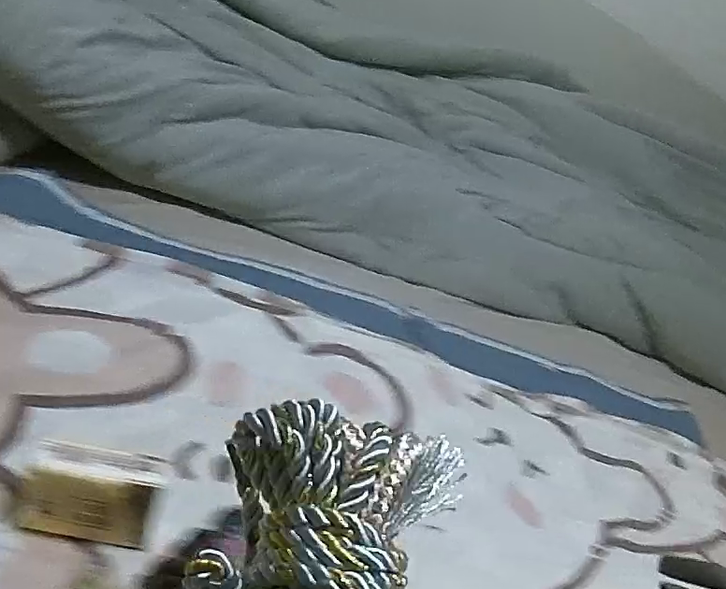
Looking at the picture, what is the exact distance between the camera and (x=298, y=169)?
2.510ft

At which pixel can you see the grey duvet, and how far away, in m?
(314, 102), 0.839 m

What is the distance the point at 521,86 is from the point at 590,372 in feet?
1.760

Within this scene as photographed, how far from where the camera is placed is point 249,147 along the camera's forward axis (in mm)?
747

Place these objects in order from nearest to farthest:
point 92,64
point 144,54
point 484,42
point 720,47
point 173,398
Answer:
point 173,398, point 92,64, point 144,54, point 484,42, point 720,47

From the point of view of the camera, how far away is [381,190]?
80.2 cm

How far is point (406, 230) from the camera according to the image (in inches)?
32.06

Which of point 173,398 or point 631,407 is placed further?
point 631,407

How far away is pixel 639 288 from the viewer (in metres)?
0.914

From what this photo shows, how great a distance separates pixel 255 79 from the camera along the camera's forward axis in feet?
2.653

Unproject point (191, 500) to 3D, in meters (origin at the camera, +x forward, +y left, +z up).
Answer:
(0.403, 0.105, -0.124)

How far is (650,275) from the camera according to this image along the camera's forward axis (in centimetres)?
92.6

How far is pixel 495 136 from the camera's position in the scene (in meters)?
1.012

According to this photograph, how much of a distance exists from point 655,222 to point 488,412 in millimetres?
608

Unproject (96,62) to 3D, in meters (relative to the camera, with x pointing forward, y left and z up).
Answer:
(0.651, 0.259, 0.250)

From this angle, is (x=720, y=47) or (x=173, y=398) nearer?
(x=173, y=398)

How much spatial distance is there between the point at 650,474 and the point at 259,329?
420 millimetres

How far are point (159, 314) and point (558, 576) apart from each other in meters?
0.372
